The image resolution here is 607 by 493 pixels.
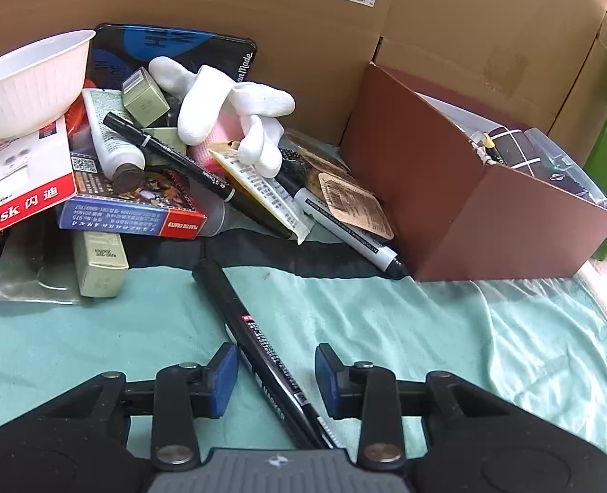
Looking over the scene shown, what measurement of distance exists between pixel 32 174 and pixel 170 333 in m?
0.111

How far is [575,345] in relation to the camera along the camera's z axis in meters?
0.255

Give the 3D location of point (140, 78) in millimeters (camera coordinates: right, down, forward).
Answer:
(-112, -121, 208)

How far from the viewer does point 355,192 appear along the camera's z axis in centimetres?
25.1

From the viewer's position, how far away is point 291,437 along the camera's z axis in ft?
0.456

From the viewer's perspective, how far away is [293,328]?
186 mm

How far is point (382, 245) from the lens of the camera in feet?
0.801

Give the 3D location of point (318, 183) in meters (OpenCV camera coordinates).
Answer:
(0.010, -0.042, 0.235)

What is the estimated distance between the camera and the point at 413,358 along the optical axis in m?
0.198

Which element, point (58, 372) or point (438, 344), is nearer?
point (58, 372)

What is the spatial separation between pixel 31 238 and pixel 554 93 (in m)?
0.603

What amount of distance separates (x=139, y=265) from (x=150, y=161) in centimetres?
6.2

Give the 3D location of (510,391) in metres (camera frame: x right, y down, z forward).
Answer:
(0.145, 0.096, 0.196)

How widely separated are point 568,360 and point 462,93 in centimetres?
30.5

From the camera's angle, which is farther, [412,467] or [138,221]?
[138,221]

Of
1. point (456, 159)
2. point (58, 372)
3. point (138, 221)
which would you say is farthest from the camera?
point (456, 159)

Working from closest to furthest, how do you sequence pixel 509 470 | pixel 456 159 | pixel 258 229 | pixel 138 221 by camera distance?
pixel 509 470 < pixel 138 221 < pixel 456 159 < pixel 258 229

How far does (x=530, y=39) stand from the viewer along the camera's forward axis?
306 millimetres

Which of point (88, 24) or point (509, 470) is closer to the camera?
point (509, 470)

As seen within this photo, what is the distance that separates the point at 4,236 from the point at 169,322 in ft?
0.378

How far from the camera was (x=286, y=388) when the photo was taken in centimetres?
14.2

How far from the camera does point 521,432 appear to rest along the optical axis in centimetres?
5.7

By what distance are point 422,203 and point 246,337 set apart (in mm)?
157
